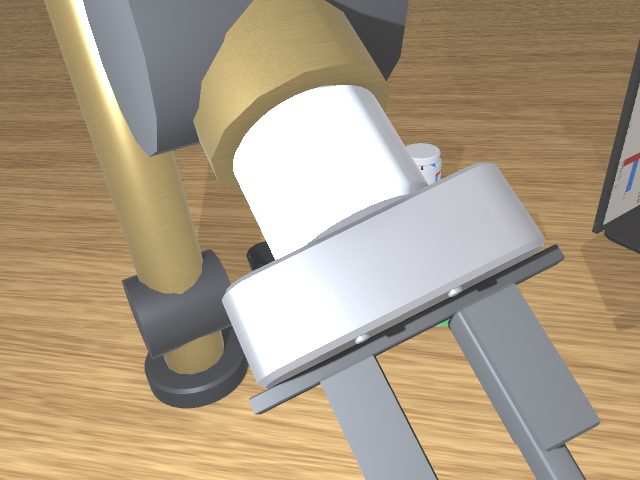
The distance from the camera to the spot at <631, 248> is 35 inches.
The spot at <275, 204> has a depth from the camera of 7 inches.
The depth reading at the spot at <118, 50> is 8 inches.
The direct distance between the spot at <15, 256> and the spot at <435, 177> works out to 31 inches.
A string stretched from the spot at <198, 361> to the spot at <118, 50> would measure 20 inches.
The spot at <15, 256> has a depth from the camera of 40 inches.
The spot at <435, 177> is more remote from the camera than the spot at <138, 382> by 10 inches.
